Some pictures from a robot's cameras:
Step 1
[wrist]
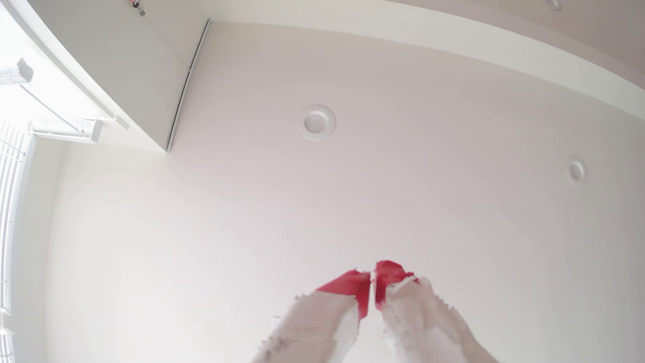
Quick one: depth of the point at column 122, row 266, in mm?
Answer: 1083 millimetres.
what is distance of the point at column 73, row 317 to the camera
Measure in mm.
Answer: 1047 millimetres.
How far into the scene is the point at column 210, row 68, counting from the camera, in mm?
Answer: 1198 millimetres.
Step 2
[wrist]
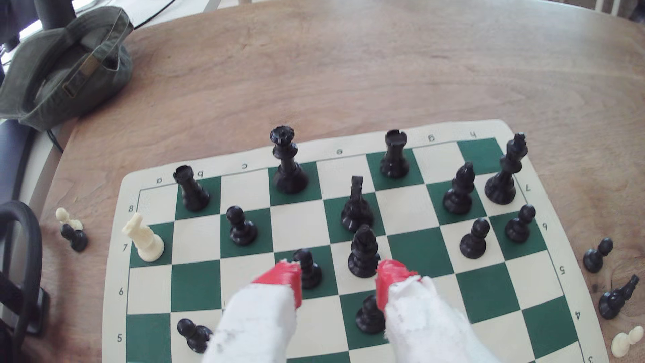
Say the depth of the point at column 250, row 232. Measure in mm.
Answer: 270 millimetres.
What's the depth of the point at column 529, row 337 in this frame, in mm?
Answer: 219 millimetres.
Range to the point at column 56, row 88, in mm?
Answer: 352 millimetres.
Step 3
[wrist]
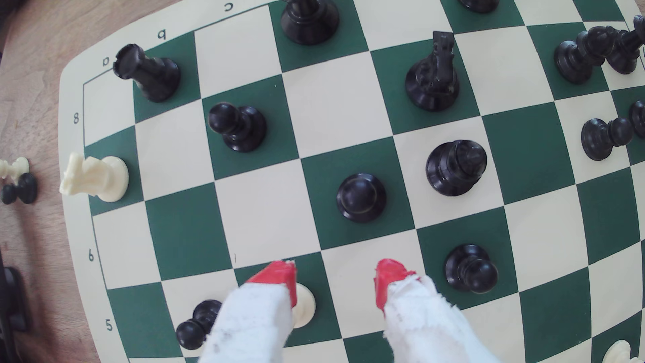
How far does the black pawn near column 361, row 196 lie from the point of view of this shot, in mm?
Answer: 132 millimetres.
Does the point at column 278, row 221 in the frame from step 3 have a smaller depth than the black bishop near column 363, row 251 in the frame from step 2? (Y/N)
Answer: Y.
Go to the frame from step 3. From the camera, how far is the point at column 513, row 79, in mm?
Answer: 156 millimetres.
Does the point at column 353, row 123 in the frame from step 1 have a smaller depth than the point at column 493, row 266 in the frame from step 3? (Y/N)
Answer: N.
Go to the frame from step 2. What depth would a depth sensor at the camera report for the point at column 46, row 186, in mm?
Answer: 339 millimetres.
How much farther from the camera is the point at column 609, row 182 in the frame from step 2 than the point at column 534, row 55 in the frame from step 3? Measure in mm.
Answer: 133 millimetres.
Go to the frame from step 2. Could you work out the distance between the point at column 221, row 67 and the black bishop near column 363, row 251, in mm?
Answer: 271 millimetres.
